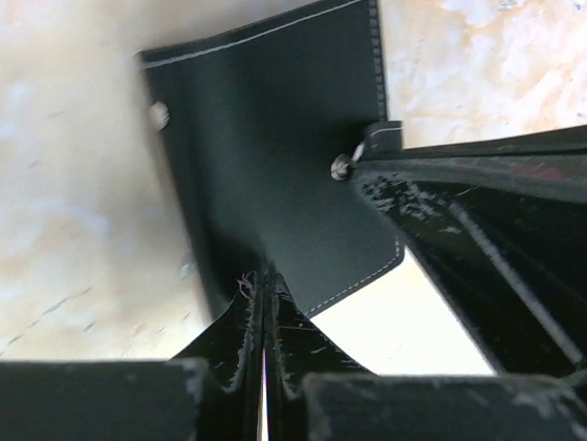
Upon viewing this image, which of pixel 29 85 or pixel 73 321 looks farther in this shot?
pixel 73 321

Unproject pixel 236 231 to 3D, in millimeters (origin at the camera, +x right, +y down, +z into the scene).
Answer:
(-19, 4, 145)

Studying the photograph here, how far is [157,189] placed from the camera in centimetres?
13.3

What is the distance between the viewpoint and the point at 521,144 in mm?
117

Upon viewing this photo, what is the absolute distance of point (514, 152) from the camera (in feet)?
0.378

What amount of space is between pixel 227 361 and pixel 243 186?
0.073m

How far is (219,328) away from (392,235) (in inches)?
4.09

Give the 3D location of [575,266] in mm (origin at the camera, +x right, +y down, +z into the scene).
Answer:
(65, 11, 108)

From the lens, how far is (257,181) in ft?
0.472

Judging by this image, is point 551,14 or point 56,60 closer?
point 56,60

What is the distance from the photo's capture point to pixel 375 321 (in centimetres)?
21.3

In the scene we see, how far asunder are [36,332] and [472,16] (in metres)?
0.196

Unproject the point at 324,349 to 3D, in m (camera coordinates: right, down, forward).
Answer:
(0.006, 0.025, 0.087)

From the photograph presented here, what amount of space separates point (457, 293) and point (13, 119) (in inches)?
4.98

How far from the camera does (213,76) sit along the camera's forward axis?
5.03 inches

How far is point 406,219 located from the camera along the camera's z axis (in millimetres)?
140

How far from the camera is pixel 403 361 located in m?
0.238

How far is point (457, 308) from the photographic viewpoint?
131 mm

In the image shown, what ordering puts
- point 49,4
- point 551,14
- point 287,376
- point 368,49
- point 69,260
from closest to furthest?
point 287,376 → point 49,4 → point 69,260 → point 368,49 → point 551,14

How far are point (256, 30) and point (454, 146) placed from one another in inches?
2.58

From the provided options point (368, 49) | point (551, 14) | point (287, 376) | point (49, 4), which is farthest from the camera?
point (551, 14)
